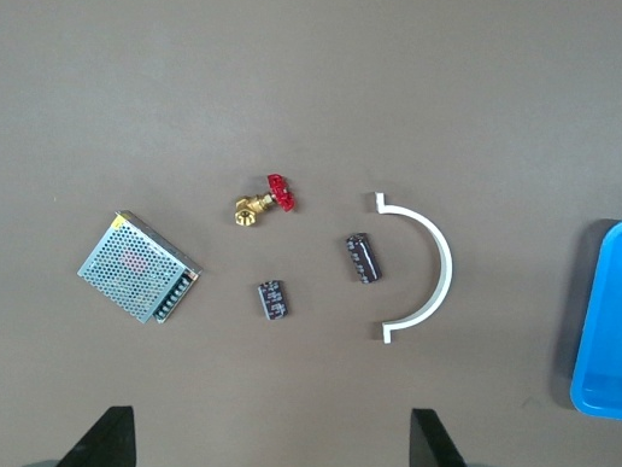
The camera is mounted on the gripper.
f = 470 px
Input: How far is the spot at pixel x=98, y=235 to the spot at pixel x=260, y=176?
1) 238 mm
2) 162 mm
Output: 1
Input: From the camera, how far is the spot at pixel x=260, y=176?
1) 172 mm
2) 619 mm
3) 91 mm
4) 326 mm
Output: 2
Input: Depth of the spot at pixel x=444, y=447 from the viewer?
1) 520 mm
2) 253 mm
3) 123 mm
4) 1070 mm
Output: 3
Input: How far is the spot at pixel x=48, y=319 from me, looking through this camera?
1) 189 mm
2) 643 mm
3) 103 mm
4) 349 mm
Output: 2
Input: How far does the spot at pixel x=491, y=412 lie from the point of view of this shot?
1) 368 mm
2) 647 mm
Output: 2
